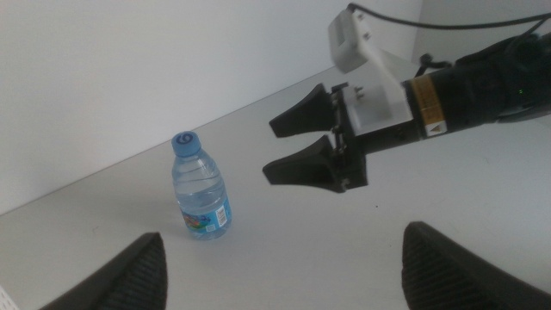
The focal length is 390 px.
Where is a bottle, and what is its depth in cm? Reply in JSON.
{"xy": [200, 188], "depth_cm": 48.5}
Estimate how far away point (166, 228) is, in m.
0.589
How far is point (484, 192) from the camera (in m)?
0.593
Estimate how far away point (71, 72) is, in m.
0.565
